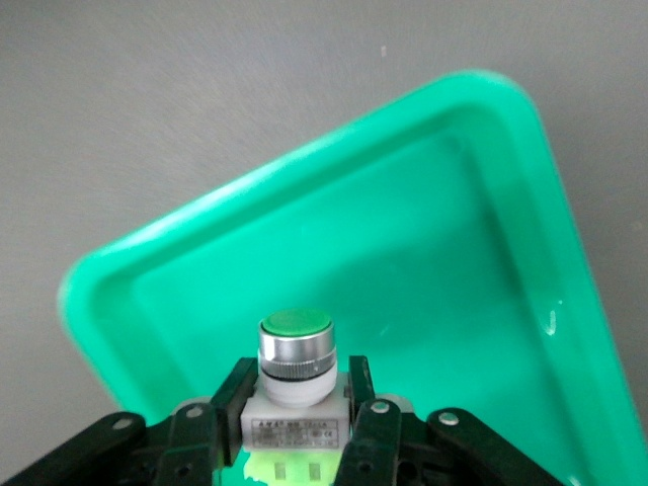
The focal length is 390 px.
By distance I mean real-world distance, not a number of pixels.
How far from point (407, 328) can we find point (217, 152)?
15.6 cm

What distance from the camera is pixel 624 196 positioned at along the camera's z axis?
0.227m

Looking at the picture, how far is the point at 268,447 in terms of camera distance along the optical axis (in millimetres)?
134

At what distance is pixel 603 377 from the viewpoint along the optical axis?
0.720ft

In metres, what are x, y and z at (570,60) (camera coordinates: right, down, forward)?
(0.130, -0.100, 0.208)

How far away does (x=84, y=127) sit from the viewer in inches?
8.53

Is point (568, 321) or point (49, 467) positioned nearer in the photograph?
point (49, 467)

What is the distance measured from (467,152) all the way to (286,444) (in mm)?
173

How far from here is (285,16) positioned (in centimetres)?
20.3

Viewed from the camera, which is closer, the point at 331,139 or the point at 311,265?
the point at 331,139

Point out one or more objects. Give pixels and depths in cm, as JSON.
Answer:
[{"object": "green cap", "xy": [297, 323], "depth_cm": 14.2}, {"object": "green tray", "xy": [456, 234], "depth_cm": 23.1}]

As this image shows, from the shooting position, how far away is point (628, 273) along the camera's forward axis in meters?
0.239

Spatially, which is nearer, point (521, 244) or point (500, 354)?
point (521, 244)

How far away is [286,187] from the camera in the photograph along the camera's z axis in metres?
0.202

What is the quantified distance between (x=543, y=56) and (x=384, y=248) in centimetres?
13.4

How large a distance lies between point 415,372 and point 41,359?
245 mm

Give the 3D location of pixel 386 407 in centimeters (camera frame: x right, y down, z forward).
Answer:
(1.8, 4.8, 11.7)

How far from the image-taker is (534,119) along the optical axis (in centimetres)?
18.3
